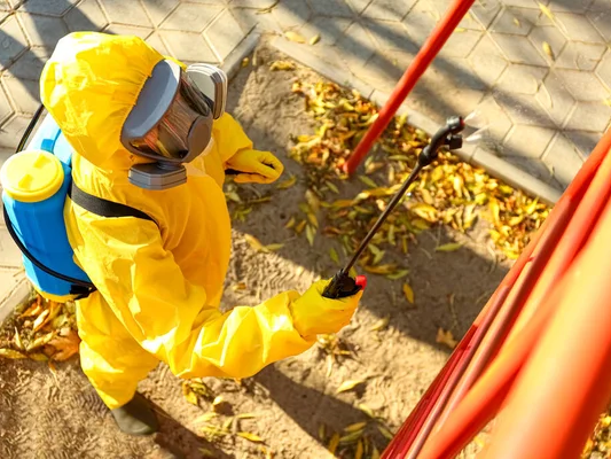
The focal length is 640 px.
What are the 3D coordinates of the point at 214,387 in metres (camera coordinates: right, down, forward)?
(-0.47, 0.82, 3.34)

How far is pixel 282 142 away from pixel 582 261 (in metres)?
3.16

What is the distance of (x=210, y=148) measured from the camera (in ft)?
7.72

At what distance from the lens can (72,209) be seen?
2058mm

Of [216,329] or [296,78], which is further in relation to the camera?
[296,78]

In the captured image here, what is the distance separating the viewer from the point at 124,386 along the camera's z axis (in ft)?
9.64

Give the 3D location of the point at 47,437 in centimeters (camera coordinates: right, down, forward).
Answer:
(-126, 101, 316)

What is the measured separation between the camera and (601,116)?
425cm

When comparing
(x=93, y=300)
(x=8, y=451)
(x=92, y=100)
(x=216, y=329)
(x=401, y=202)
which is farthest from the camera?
(x=401, y=202)

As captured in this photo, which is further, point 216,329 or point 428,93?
point 428,93

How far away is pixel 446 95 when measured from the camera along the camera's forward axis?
424cm

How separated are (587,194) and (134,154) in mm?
1204

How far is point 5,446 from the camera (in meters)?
3.12

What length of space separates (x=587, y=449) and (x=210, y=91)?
8.90ft

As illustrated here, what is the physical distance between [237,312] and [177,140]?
1.93 feet

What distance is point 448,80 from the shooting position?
4.29 meters

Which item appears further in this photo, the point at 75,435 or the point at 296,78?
the point at 296,78

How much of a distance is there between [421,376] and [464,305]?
1.60 feet

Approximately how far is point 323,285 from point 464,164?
6.87 feet

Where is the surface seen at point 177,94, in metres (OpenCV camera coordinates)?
(-0.37, -0.39, 1.84)

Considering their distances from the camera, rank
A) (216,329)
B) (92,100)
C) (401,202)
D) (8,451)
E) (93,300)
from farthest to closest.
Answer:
(401,202)
(8,451)
(93,300)
(216,329)
(92,100)

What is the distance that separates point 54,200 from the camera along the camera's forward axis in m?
2.06

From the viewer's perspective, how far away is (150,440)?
319cm
